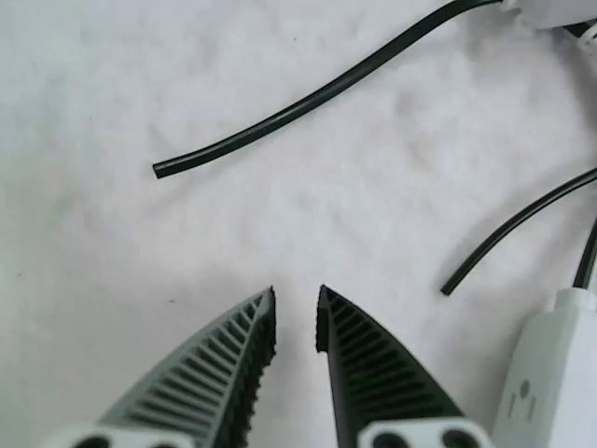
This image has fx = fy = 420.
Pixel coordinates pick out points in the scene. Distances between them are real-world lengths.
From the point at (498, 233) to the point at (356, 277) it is 4 centimetres.
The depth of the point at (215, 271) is 13 centimetres.
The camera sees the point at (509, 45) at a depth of 13 centimetres.
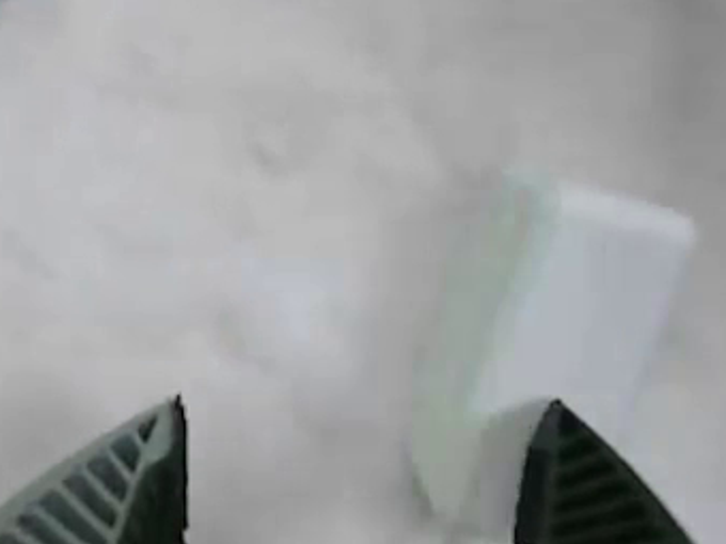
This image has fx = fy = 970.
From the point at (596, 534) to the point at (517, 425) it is 3 centimetres.
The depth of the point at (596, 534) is 11 centimetres.
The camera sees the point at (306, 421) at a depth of 15 centimetres.
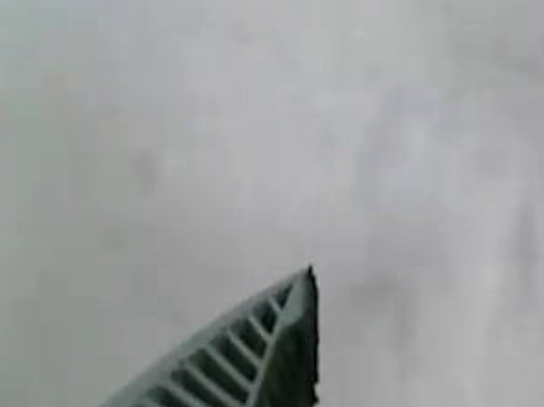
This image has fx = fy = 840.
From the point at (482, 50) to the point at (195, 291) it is 8 centimetres.
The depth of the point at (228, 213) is 18 centimetres.
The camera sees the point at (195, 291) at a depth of 18 centimetres.
